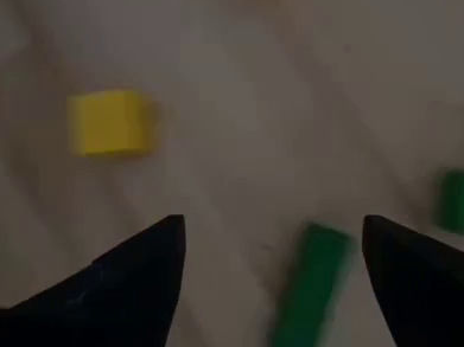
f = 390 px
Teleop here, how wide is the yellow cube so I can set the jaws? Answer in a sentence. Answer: The span of the yellow cube from edge to edge is 38 mm.
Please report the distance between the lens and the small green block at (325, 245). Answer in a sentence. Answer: In this image, the depth of the small green block at (325, 245) is roughly 198 mm.
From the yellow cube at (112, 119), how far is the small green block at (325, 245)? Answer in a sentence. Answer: Taking depth into account, the yellow cube at (112, 119) and the small green block at (325, 245) are 125 mm apart.
